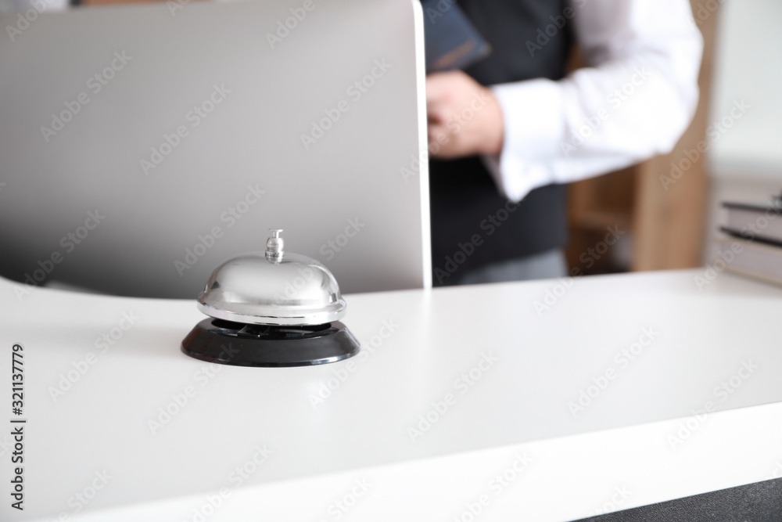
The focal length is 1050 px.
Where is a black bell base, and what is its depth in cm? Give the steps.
Position in the image: (269, 343)
Edges: (183, 342), (358, 345)
Span in the image = sqrt((358 - 183)^2 + (345 - 342)^2) = 175 px
Real span ≈ 8.2 cm
Distance from the camera = focal length * real span / span in the image = 1050 * 8.2 / 175 = 49.2 cm
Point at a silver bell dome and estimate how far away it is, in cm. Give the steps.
Position in the image: (273, 289)
Edges: (206, 287), (338, 292)
Span in the image = sqrt((338 - 206)^2 + (292 - 287)^2) = 132 px
Real span ≈ 6.2 cm
Distance from the camera = focal length * real span / span in the image = 1050 * 6.2 / 132 = 49.3 cm
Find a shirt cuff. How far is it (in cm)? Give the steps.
Position in the image: (527, 136)
Edges: (514, 200), (539, 78)
Span in the image = sqrt((539 - 514)^2 + (200 - 78)^2) = 125 px
Real span ≈ 11.2 cm
Distance from the camera = focal length * real span / span in the image = 1050 * 11.2 / 125 = 94.1 cm
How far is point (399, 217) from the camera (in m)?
0.632
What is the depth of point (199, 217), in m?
0.635
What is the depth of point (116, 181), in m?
0.637
